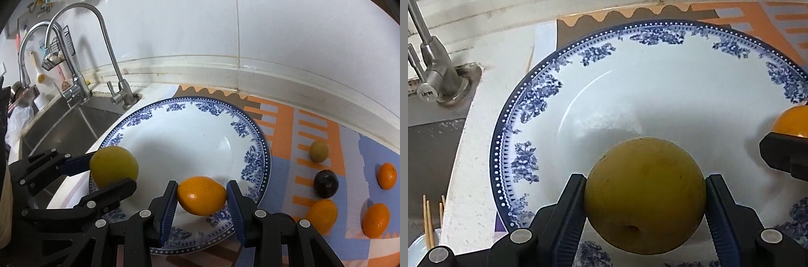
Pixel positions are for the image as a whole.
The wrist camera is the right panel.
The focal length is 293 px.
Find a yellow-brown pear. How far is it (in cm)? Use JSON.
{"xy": [644, 196], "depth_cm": 9.5}
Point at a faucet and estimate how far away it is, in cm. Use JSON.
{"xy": [410, 11], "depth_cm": 17.2}
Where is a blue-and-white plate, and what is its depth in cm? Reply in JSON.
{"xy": [572, 68], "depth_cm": 21.3}
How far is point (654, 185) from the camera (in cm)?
9.7
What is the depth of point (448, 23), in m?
0.27
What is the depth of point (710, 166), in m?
0.16
